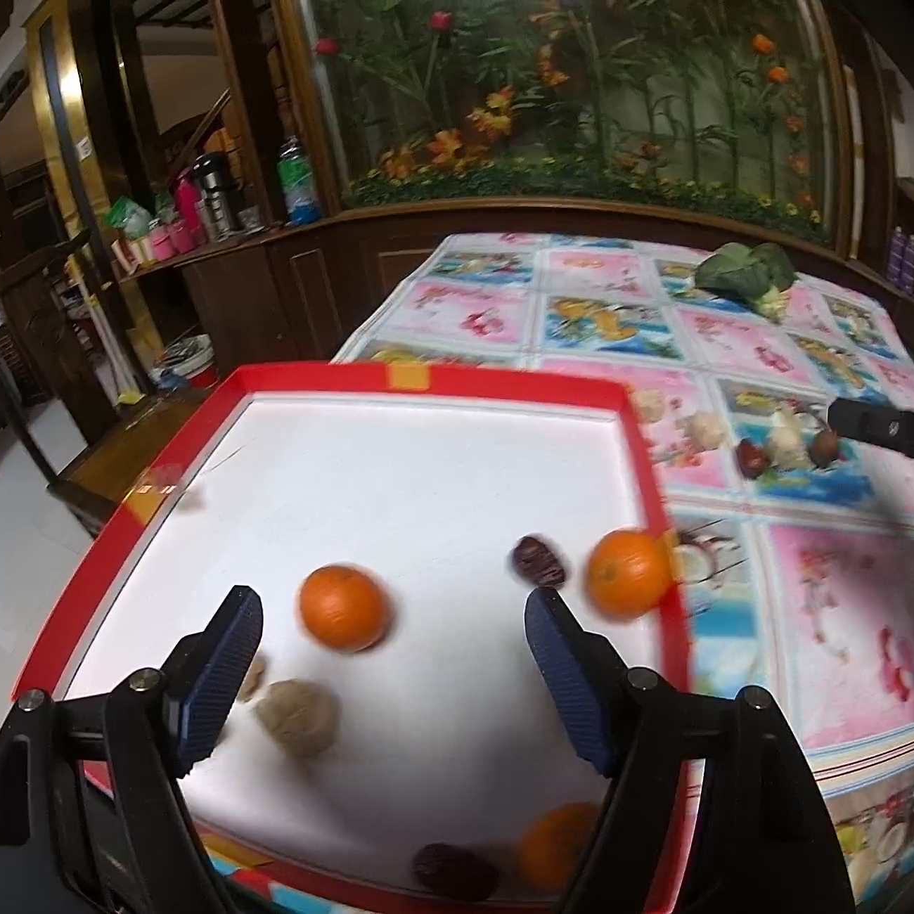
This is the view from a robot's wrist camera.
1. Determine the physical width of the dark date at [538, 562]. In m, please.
0.018 meters
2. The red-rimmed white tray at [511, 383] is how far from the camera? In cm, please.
Around 25.0 centimeters.
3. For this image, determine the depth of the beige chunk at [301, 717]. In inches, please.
The camera is 5.0 inches from the beige chunk at [301, 717].
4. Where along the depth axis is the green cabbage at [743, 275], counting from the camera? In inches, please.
It's 13.2 inches away.
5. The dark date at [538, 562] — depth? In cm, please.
Approximately 16.2 centimeters.
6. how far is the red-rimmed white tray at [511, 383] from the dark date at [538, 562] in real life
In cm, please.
Around 12.7 centimeters, point to point.
